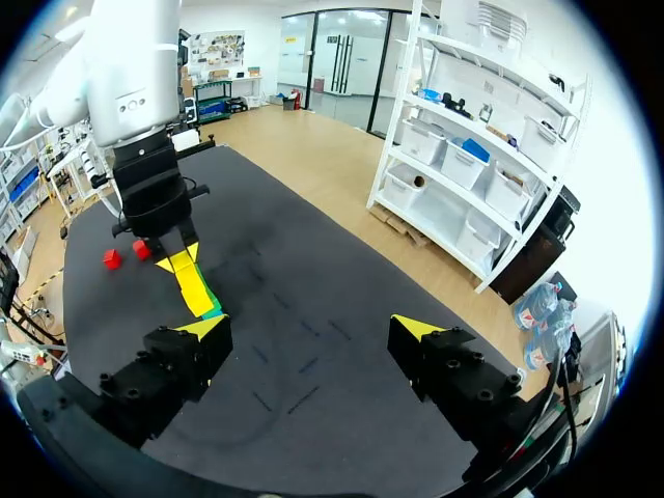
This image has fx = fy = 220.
Prompt: Say the depth of the surface at (448, 151).
Response: 3 ft

Prompt: Check whether the distance from the camera to the surface at (351, 146) is below 19 ft.
Response: Yes

Prompt: From the camera's point of view, which is nearer: the surface at (359, 89) or the surface at (160, 303)?
Response: The surface at (160, 303)

Prompt: Along the viewing direction, how far away is the surface at (312, 68)?
Response: 10 ft

Prompt: Of the surface at (134, 215) and the surface at (247, 82), which sits deeper in the scene?
Response: The surface at (247, 82)

Prompt: distance the surface at (134, 215) and the surface at (448, 151)
Response: 5 ft

